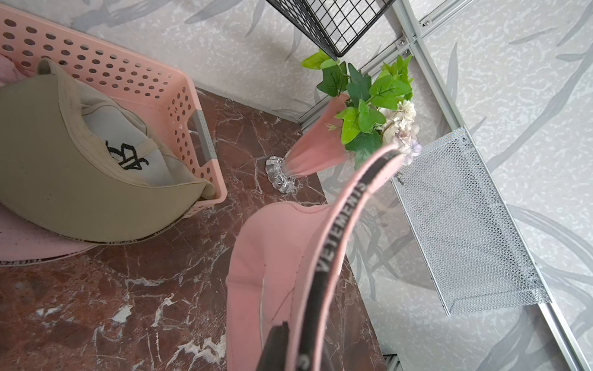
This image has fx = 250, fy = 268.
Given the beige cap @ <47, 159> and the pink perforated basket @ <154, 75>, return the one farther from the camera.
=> The pink perforated basket, it's more distant.
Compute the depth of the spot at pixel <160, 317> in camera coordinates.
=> 0.308 metres.
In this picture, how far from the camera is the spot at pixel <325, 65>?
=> About 0.401 metres.
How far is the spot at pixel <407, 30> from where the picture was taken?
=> 0.628 metres or so.
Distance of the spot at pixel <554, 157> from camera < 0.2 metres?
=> no
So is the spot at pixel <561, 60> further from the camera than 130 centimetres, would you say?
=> no
